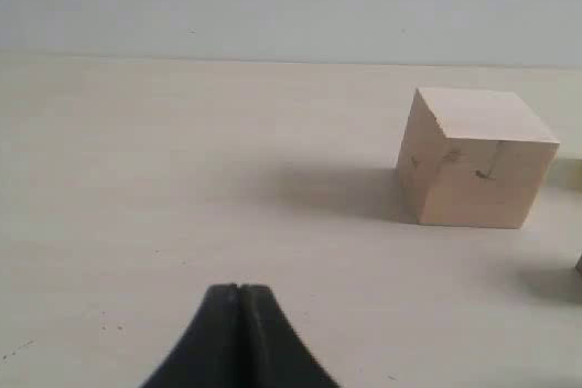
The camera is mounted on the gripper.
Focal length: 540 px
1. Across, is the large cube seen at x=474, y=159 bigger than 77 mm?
Yep.
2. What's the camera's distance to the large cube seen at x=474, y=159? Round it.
15 in.
